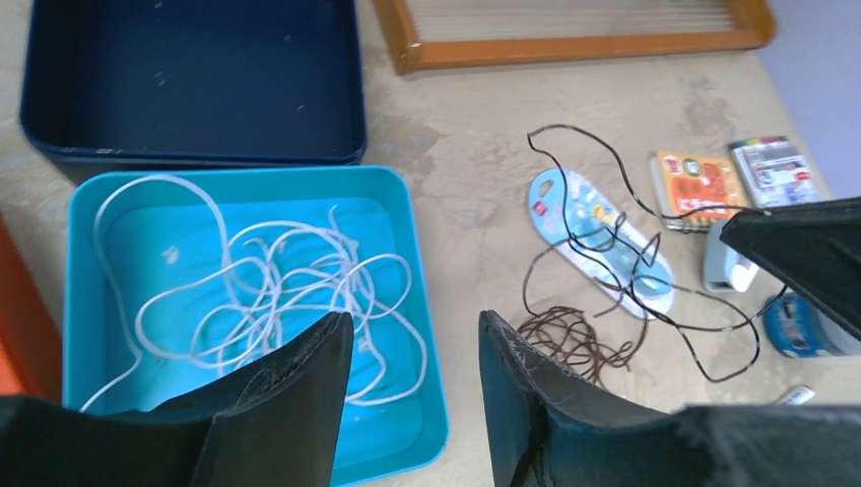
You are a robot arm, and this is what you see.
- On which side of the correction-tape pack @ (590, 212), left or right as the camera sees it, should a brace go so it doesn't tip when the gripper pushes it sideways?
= right
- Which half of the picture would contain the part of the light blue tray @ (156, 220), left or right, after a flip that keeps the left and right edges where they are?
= left
